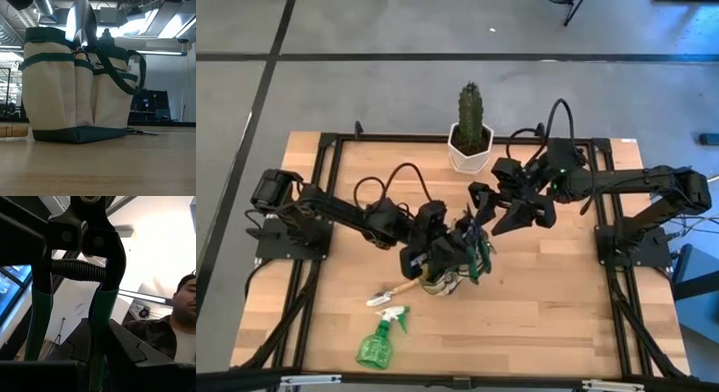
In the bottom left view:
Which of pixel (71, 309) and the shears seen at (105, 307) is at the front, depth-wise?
The shears seen at (105, 307).
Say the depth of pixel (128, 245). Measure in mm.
Around 2606mm.
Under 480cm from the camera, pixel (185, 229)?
Yes.
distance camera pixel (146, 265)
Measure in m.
Around 3.08m.
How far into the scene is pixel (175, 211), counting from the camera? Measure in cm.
Around 207cm.
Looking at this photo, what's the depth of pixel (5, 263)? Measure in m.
Around 0.08m.
